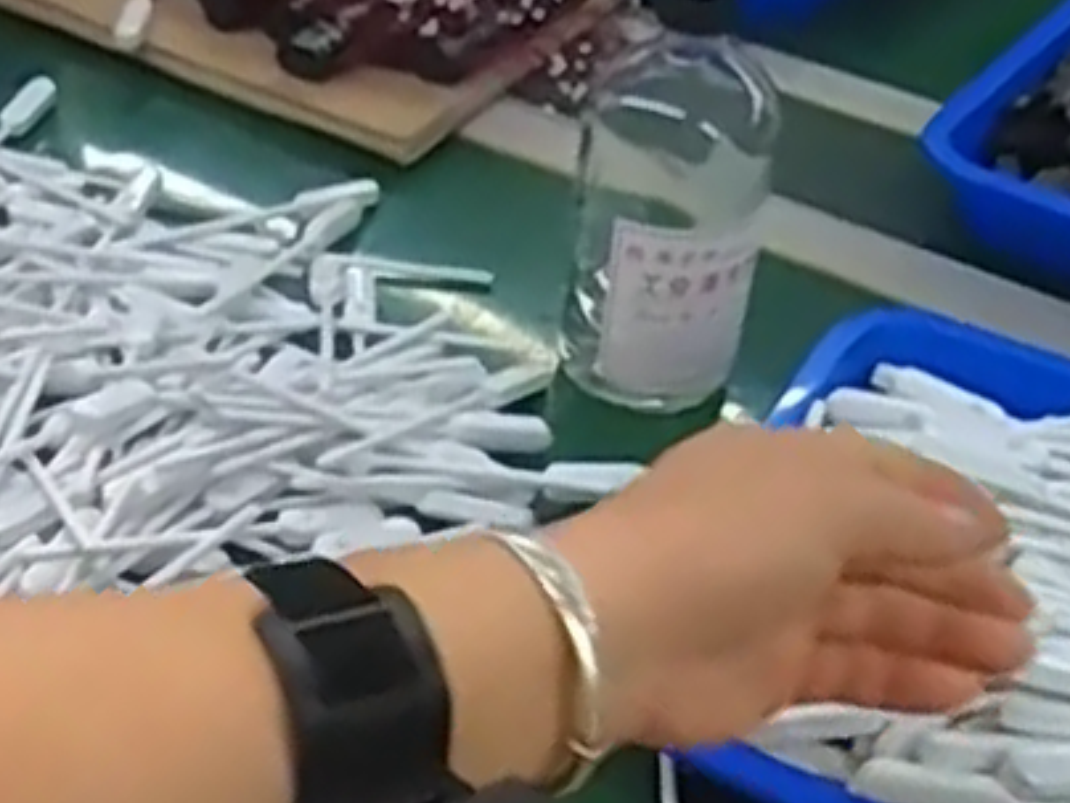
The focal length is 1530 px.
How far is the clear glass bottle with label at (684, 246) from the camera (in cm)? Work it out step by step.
Edge pixels: (693, 34), (643, 416)
Real span ≈ 15.3 cm
Apparent span = √((693 − 643)² + (416 − 34)²) = 385 px
Distance from the camera = focal length × real span / apparent span = 1530 × 15.3 / 385 = 60.8 cm
